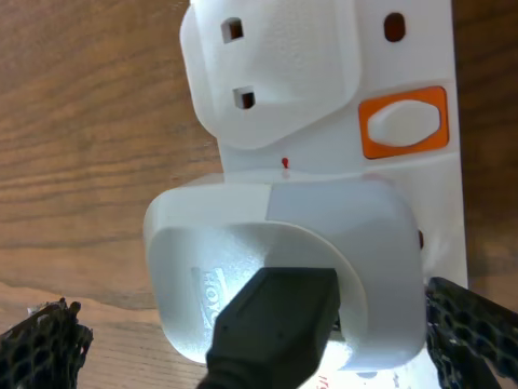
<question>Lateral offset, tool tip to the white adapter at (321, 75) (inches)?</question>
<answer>0.8 inches to the right</answer>
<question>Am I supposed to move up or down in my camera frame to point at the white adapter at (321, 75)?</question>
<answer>Up</answer>
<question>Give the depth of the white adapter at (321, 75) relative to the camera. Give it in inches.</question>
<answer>About 3.4 inches</answer>
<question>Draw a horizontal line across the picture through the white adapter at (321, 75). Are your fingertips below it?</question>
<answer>Yes</answer>
